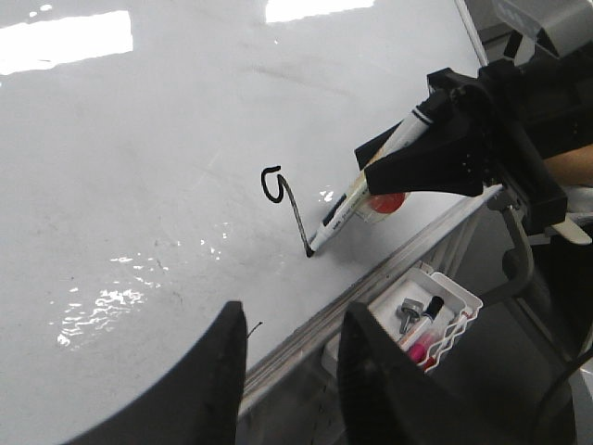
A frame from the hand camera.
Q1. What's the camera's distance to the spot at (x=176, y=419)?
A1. 6.5 cm

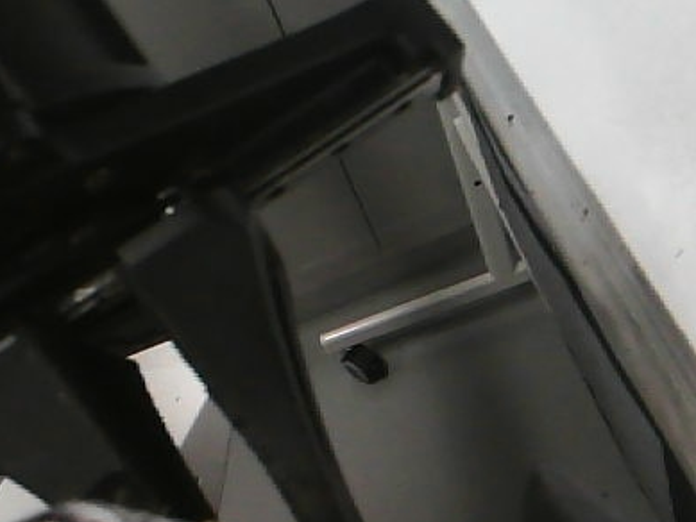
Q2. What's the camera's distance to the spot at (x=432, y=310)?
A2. 148.7 cm

